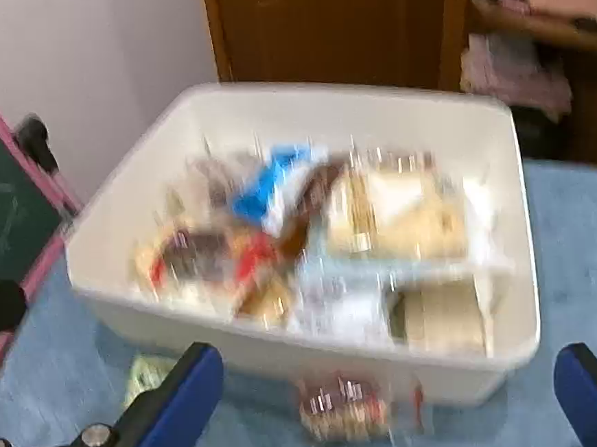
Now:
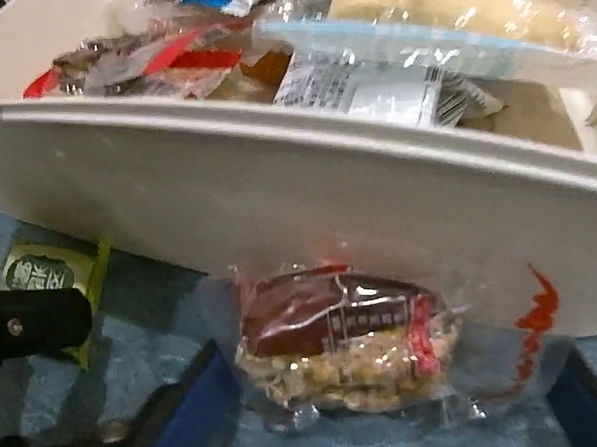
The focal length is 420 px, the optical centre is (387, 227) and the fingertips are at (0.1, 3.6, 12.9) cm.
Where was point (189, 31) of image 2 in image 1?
[247, 246]
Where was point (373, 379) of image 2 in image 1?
[356, 426]
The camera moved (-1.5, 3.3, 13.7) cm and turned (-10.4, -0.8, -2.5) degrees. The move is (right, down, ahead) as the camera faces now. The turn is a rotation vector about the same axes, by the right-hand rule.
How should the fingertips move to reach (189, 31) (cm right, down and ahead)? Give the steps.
In image 1: (247, 246)
Lens distortion: too large to triangulate
Estimated depth ≈ 13.1 cm
Right of the camera ≈ -7.4 cm
Down from the camera ≈ -7.3 cm
From the fingertips = (right, down, depth) − fingertips = (-7.4, -7.3, 13.1) − (0.1, 3.6, 12.9) = (-7.5, -10.9, 0.2) cm
Would the fingertips close on that exact spot? no
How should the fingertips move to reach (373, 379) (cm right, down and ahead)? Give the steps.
In image 1: (356, 426)
Lens distortion: too large to triangulate
Estimated depth ≈ 8.6 cm
Right of the camera ≈ -0.3 cm
Down from the camera ≈ 3.3 cm
From the fingertips = (right, down, depth) − fingertips = (-0.3, 3.3, 8.6) − (0.1, 3.6, 12.9) = (-0.4, -0.3, -4.3) cm
Would the fingertips close on that exact spot? maybe
